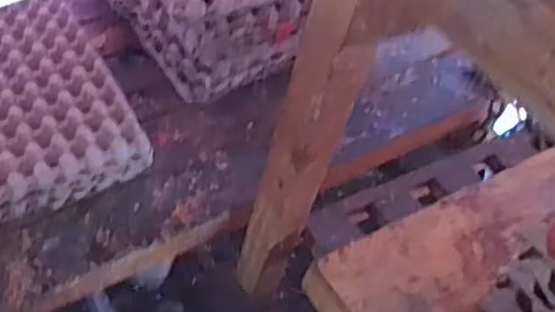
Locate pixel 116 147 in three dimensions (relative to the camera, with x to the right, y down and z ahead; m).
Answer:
(-0.180, -0.011, 0.691)

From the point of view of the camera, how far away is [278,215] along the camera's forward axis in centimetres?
68.2

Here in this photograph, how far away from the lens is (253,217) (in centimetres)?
73.0

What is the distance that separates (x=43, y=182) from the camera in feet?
2.127

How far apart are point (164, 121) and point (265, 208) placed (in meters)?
0.202

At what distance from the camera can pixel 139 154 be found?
705 mm

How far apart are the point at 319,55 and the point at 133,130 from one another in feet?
0.880

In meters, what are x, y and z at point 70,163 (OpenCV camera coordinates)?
(-0.225, 0.007, 0.664)

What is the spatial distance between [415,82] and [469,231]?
9.74 inches

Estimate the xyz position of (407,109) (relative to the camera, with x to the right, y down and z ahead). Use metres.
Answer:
(0.161, -0.056, 0.906)

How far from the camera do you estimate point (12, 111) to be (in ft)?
2.270

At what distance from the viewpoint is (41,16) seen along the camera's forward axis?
804mm

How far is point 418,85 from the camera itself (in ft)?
3.050

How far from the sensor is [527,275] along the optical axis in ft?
2.012

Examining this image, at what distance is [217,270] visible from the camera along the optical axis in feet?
2.954
